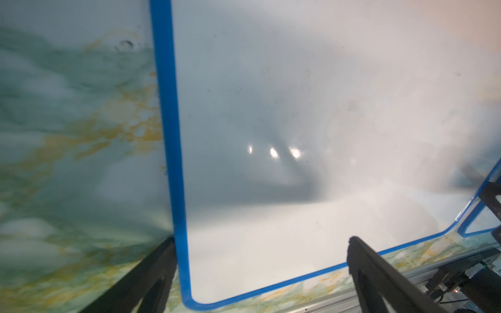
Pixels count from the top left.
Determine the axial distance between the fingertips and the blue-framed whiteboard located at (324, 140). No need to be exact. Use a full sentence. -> To be level with the blue-framed whiteboard located at (324, 140), the gripper must still advance 2 centimeters.
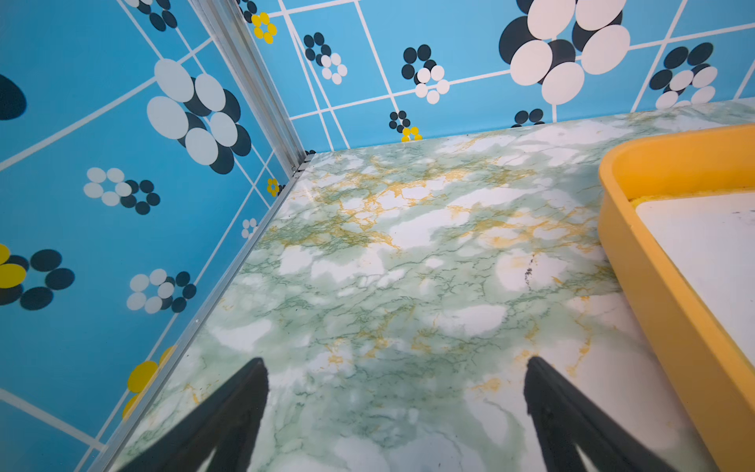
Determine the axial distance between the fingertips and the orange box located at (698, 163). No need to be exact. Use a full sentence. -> To be level with the orange box located at (698, 163), the gripper must still advance 15 centimeters.
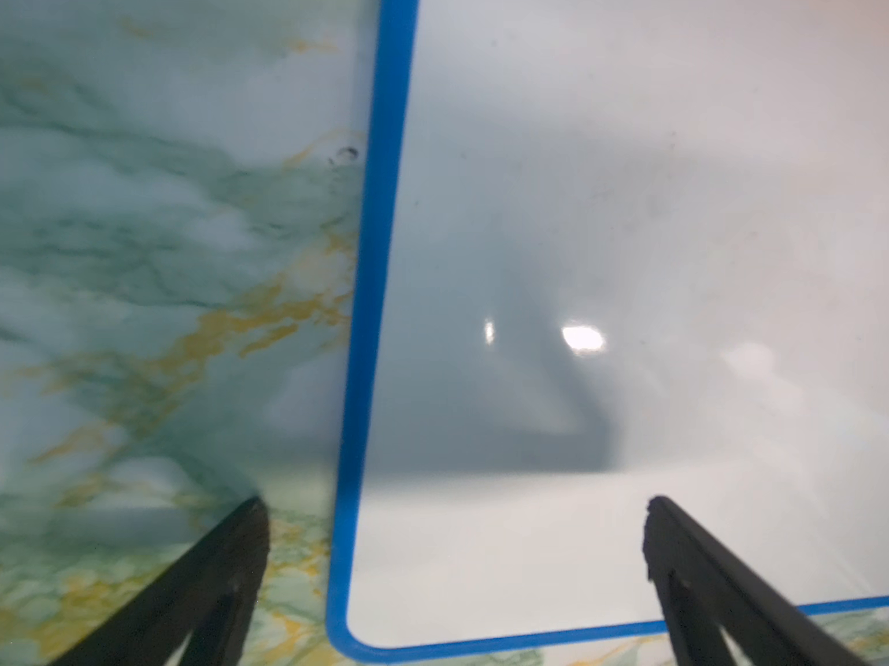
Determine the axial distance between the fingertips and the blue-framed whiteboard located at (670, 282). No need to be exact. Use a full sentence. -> To be level with the blue-framed whiteboard located at (670, 282), the gripper must still advance 2 centimeters.
